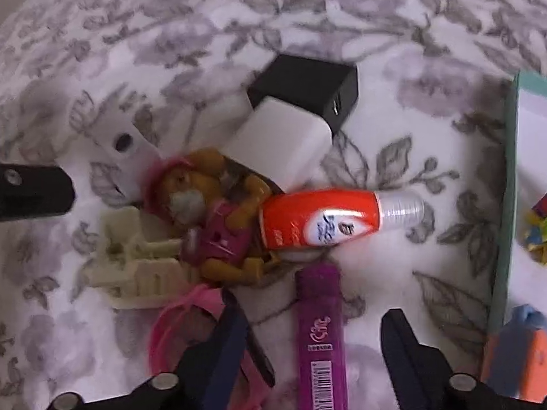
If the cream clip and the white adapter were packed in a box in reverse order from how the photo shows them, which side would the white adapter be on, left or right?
left
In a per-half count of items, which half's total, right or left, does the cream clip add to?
left
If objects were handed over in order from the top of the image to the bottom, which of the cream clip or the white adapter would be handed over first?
the white adapter
